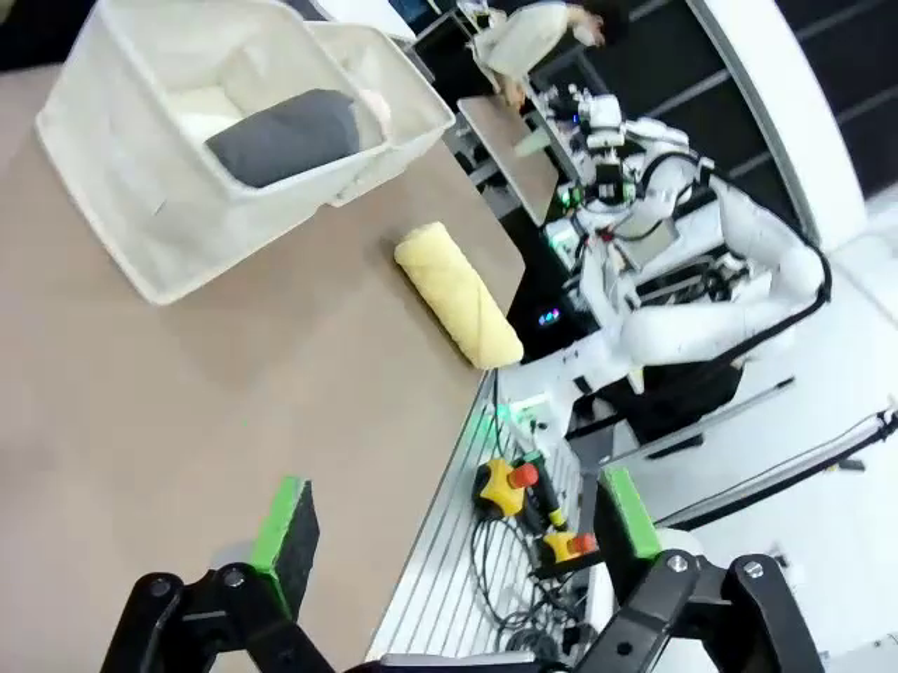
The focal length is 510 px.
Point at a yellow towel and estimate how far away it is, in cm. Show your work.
Location: (452, 293)
Edge pixels: (411, 232), (505, 365)
Span in the image = sqrt((505 - 411)^2 + (365 - 232)^2) = 163 px
True span ≈ 22.1 cm
Depth = focal length * true span / span in the image = 510 * 22.1 / 163 = 69.1 cm
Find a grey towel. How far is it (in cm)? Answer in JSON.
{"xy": [288, 132], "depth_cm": 36.4}
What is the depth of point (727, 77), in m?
3.28
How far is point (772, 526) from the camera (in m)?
1.93
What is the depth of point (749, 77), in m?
3.08
